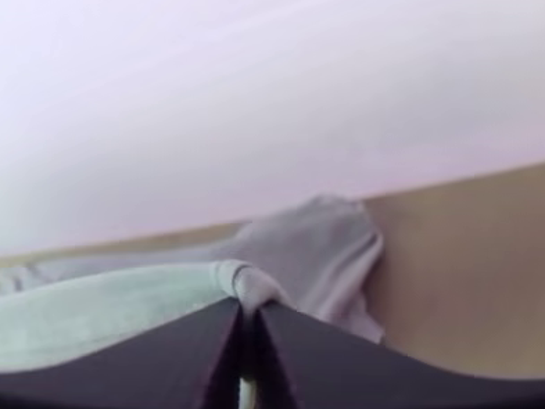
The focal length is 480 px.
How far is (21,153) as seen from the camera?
585 millimetres

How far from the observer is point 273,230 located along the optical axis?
0.500 meters

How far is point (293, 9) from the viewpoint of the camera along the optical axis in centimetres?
41.1

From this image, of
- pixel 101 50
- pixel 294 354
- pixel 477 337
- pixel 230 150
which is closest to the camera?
pixel 294 354

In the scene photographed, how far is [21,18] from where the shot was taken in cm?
44.4

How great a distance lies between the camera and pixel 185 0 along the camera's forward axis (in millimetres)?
418

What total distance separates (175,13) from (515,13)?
325 mm

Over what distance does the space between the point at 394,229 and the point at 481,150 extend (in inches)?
5.13

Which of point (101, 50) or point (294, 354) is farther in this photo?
point (101, 50)

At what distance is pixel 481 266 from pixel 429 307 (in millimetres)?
62

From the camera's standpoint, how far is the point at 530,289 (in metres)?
0.361

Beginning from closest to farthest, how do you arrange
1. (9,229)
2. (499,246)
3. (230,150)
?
1. (499,246)
2. (230,150)
3. (9,229)

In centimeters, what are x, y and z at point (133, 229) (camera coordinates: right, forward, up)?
(-19.4, 65.0, -3.6)

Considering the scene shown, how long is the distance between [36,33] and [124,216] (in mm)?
280

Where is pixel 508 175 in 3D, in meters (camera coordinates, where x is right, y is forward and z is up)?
(0.248, 0.458, 0.028)

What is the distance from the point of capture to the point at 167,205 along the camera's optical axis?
609mm

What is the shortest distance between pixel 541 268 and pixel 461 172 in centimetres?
16.1

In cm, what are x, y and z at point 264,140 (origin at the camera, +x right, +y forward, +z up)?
(-0.9, 51.8, 7.0)

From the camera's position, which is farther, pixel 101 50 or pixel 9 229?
pixel 9 229

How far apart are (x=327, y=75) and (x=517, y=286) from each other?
0.873 feet

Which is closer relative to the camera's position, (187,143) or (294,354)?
(294,354)

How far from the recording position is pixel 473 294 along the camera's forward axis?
38.3cm

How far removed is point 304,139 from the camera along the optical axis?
50.9cm
